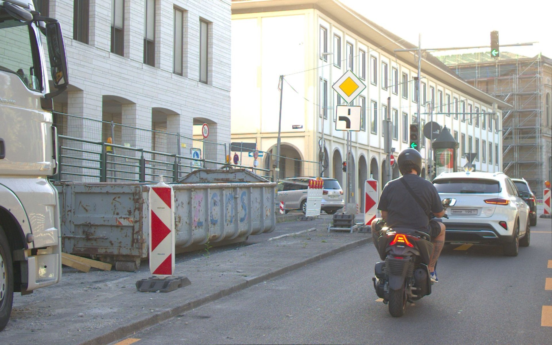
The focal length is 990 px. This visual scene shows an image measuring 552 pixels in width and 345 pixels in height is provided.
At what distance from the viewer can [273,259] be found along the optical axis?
50.4 feet

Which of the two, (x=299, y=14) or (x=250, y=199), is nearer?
(x=250, y=199)

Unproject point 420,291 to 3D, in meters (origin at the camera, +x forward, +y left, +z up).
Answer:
(9.68, -1.44, -1.20)

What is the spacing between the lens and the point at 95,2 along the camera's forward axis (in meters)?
31.2

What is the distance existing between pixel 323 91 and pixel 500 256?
3633cm

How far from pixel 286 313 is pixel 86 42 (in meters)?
21.3

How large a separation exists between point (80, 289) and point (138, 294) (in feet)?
6.08

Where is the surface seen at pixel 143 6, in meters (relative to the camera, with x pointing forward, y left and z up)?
(33.81, 4.47, 5.54)

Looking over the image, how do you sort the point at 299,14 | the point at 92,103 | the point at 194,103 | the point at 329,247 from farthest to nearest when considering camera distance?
1. the point at 299,14
2. the point at 194,103
3. the point at 92,103
4. the point at 329,247

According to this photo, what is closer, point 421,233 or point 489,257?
point 421,233

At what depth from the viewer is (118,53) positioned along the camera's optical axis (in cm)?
3207

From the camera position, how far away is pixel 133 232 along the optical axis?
14632 millimetres

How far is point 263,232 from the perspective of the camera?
19877 millimetres

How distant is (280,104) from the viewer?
5414 cm

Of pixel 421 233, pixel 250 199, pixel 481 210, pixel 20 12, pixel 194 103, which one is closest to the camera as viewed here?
pixel 20 12

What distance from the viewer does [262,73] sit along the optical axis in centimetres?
5464

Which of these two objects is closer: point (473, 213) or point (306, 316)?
point (306, 316)

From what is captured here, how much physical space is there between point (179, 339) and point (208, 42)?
3112cm

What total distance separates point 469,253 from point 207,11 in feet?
76.1

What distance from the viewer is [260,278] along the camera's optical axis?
12.7 m

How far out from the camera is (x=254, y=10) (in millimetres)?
54907

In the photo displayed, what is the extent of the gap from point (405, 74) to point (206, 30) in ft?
110

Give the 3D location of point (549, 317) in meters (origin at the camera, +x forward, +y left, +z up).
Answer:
(9.94, -2.78, -1.49)
